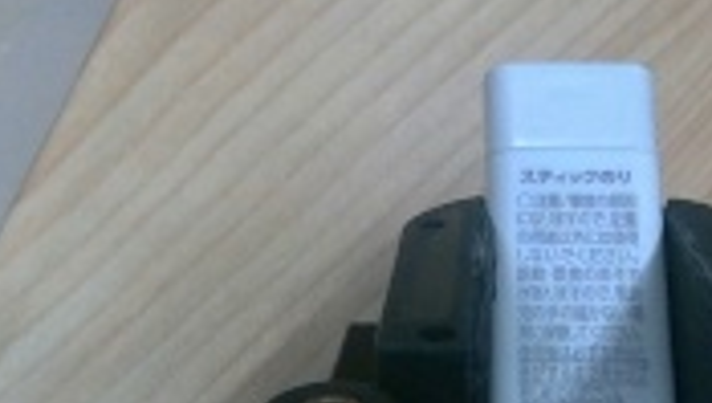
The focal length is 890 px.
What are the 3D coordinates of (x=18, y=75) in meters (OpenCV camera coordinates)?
(-0.051, -0.019, 0.148)

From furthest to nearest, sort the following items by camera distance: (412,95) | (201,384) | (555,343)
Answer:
(412,95) → (201,384) → (555,343)

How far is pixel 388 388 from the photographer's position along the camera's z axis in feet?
0.245

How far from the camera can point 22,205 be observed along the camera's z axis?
0.503ft

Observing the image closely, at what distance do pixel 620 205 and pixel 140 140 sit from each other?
0.096 metres

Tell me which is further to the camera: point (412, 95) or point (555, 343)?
point (412, 95)

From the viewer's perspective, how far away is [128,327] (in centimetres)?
14.2

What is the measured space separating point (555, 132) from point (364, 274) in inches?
2.41

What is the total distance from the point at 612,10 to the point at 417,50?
0.127ft

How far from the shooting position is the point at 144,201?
0.499 feet

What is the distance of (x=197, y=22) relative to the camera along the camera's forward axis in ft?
0.555

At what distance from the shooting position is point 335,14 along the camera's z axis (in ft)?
0.552

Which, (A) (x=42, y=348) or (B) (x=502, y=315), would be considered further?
(A) (x=42, y=348)

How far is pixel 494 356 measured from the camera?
3.29 inches

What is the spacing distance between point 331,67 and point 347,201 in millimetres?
27

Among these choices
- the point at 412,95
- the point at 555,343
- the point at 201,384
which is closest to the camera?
the point at 555,343

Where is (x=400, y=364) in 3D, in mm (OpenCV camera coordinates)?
(4, 14, 74)

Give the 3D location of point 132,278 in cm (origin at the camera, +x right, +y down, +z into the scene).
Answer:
(-3.4, 1.2, 14.6)

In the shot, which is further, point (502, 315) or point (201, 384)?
point (201, 384)

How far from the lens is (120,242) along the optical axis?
0.489ft

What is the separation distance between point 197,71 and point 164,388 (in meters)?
0.058

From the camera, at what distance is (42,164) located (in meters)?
0.157
